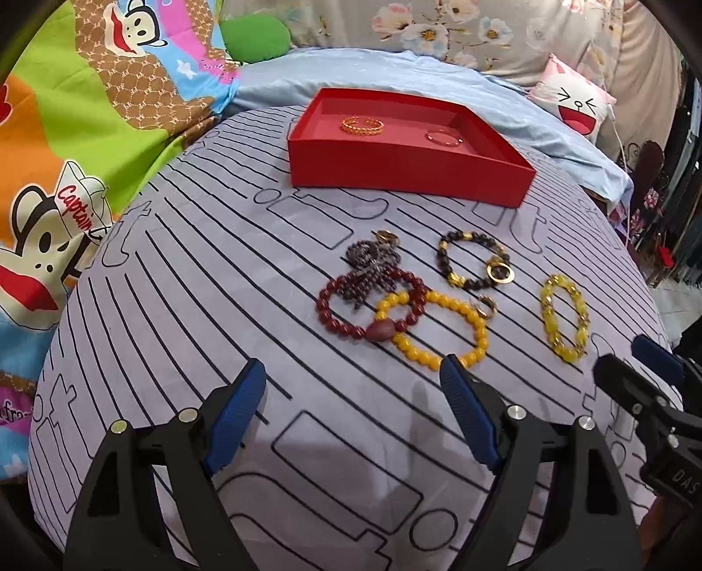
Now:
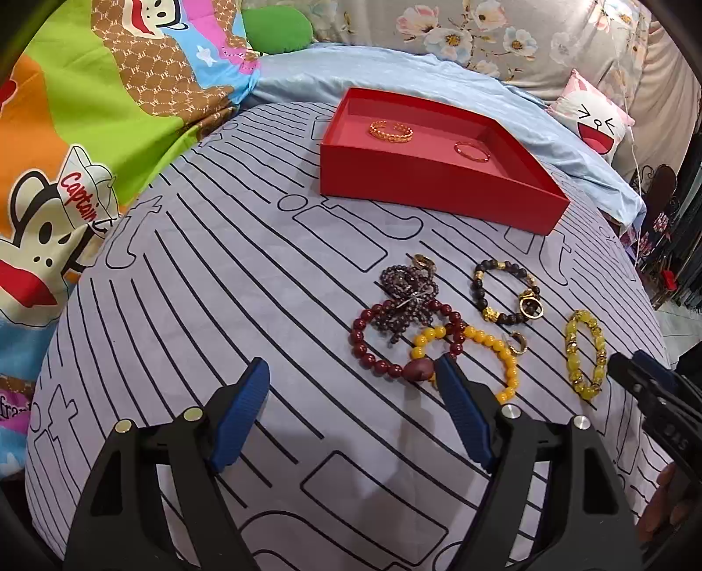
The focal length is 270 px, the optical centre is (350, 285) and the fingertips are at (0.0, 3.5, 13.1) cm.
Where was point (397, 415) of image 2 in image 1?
[360, 374]
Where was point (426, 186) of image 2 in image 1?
[389, 168]
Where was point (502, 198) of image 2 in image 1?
[467, 174]
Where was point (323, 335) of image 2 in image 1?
[291, 305]
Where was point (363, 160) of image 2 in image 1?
[326, 151]
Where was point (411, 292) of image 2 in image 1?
[372, 262]
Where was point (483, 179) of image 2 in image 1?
[448, 158]
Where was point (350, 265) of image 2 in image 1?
[318, 244]
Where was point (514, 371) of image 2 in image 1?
[483, 332]
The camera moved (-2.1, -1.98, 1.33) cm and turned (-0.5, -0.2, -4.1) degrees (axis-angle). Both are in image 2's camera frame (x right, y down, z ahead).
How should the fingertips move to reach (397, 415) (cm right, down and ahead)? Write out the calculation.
Same point in image 1: (360, 374)
Lens distortion: too large to triangulate
Estimated depth: about 12.7 cm
Right of the camera: about 2.4 cm
Down from the camera: about 6.7 cm
From the fingertips = (right, down, depth) - fingertips = (2.4, 6.7, 12.7) - (0.0, 3.5, 13.1) = (2.4, 3.2, -0.4) cm
Would the fingertips close on that exact spot? no
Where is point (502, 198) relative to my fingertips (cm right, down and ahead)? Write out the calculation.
Same point in image 1: (467, 174)
Lens distortion: too large to triangulate
Estimated depth: about 20.3 cm
Right of the camera: about 13.4 cm
Down from the camera: about -7.7 cm
From the fingertips = (right, down, depth) - fingertips = (13.4, -7.7, 20.3) - (0.0, 3.5, 13.1) = (13.4, -11.2, 7.2) cm
Would the fingertips close on that exact spot? no
